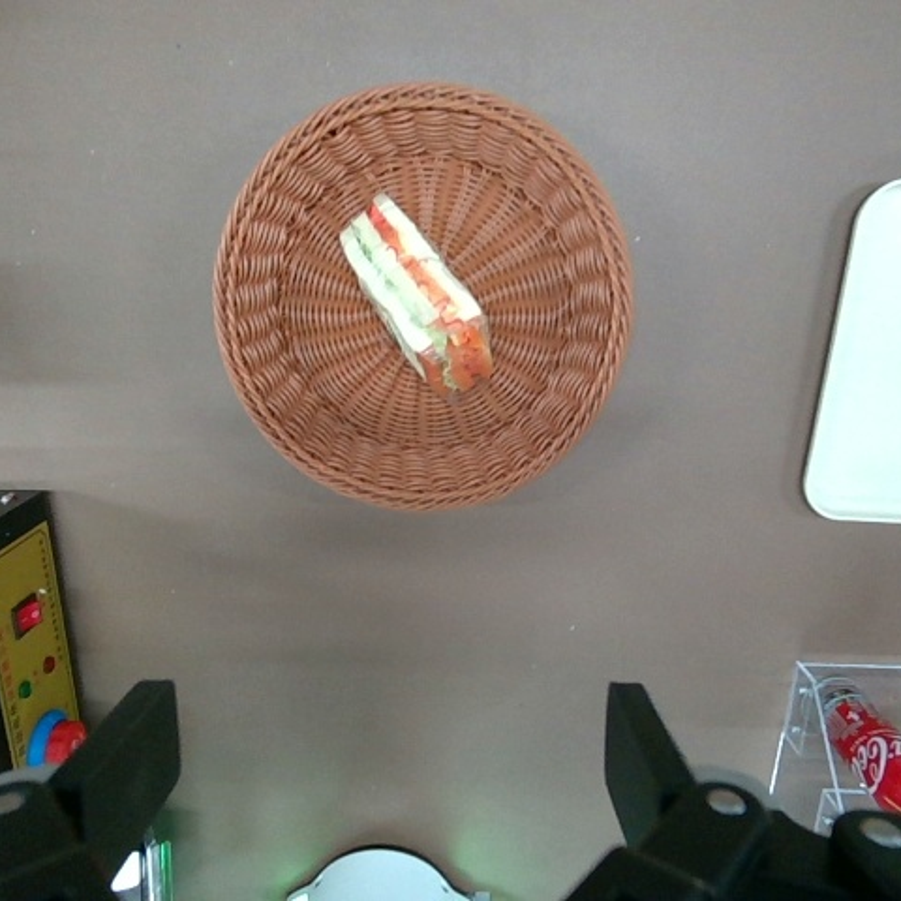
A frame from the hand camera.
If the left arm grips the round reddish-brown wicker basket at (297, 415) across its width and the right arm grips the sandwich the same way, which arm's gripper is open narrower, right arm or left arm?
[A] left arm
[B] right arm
B
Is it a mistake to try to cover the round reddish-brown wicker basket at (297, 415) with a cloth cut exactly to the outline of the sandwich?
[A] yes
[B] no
A
